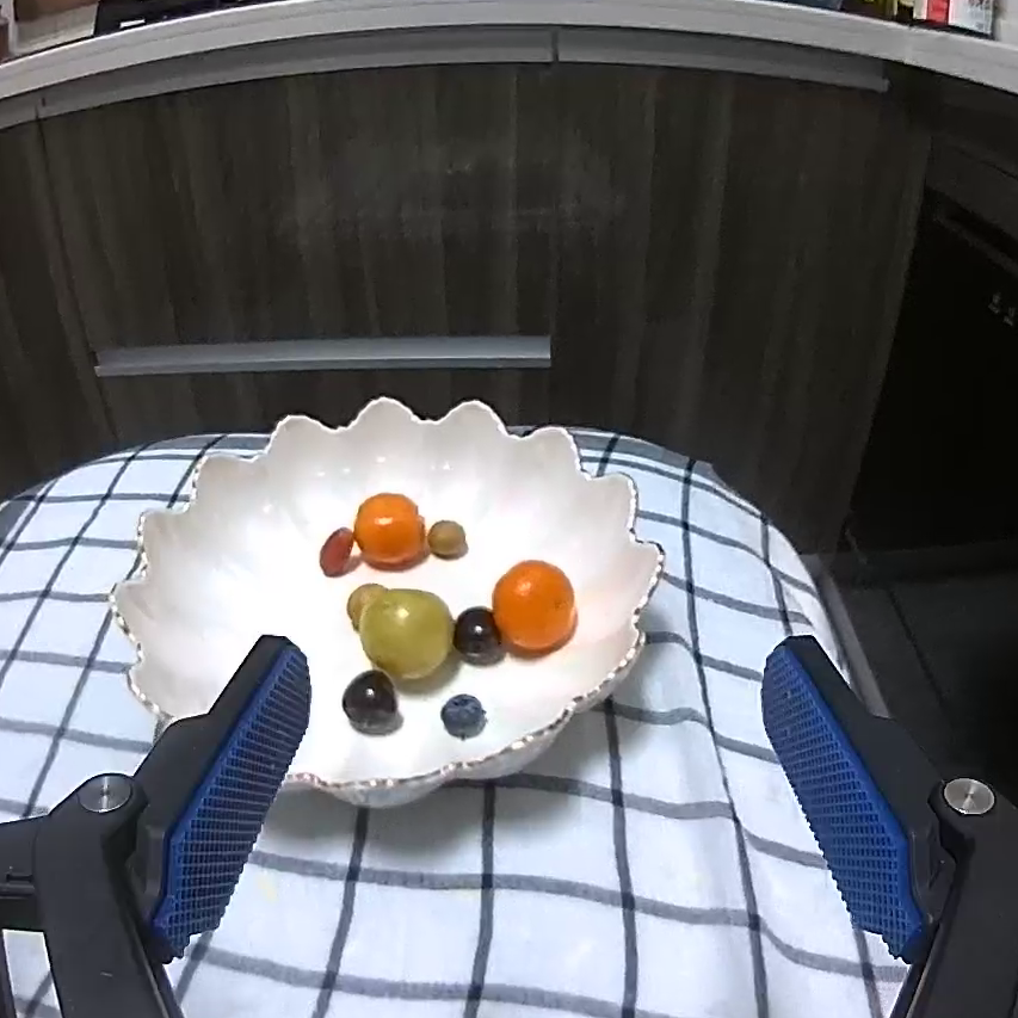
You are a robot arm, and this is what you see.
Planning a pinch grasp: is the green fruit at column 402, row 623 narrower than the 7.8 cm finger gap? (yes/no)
yes
